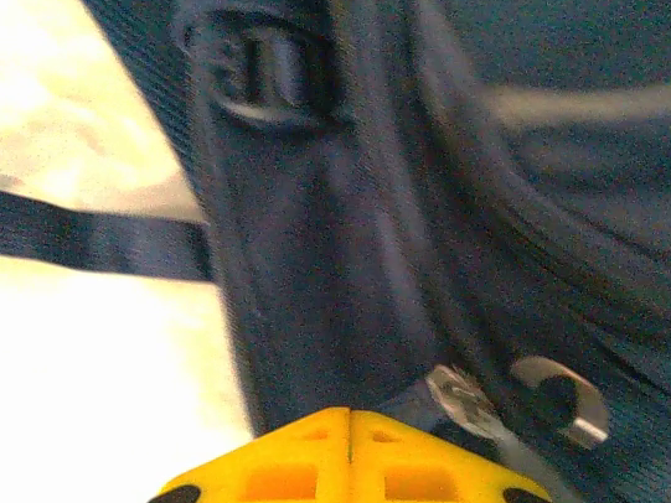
I want to know how far the bag strap @ (70, 232) is from the camera. Answer in a sentence.

From the viewpoint of this photo, the bag strap @ (70, 232) is 7.6 in away.

Where along the depth axis is the spot at pixel (217, 4), counting from the camera? Answer in a sentence.

The estimated depth of the spot at pixel (217, 4) from the camera is 6.1 in.

Could you tell me how far apart the spot at pixel (130, 349) and the bag strap @ (70, 232) really are? Answer in a sentence.

distance from the spot at pixel (130, 349) to the bag strap @ (70, 232) is roughly 2.0 in

In three-dimensional space, how far apart are the spot at pixel (91, 499) and the spot at pixel (61, 53)? Answer in a sentence.

The straight-line distance between the spot at pixel (91, 499) and the spot at pixel (61, 53) is 6.9 in.

Quick sanity check: the spot at pixel (310, 498) more than 1 in out from the camera? Yes or no?

Yes.

The spot at pixel (130, 349) — depth? Answer in a sentence.

The estimated depth of the spot at pixel (130, 349) from the camera is 7.6 in.

depth from camera for the spot at pixel (107, 34)
Answer in a sentence.

From the lens, the spot at pixel (107, 34) is about 7.9 in away.

What distance separates the spot at pixel (72, 192) from the camera? Answer in a sentence.

Relative to the camera, the spot at pixel (72, 192) sits at a depth of 7.7 in.

